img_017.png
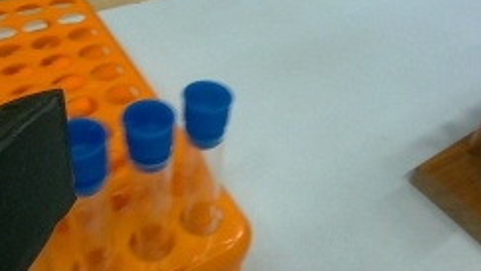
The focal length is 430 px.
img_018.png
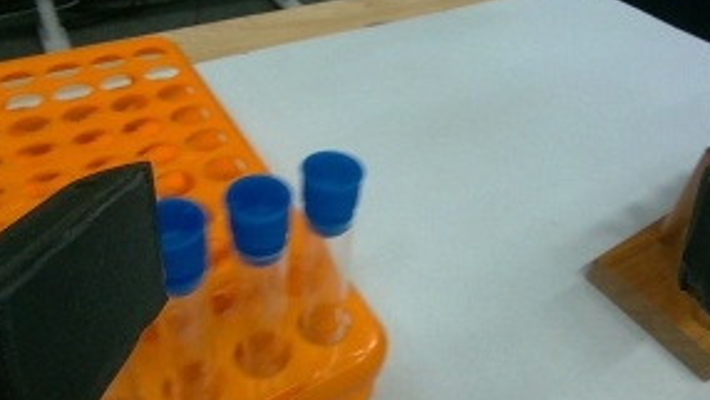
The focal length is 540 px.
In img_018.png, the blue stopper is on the left.
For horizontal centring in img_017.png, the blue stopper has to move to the right.
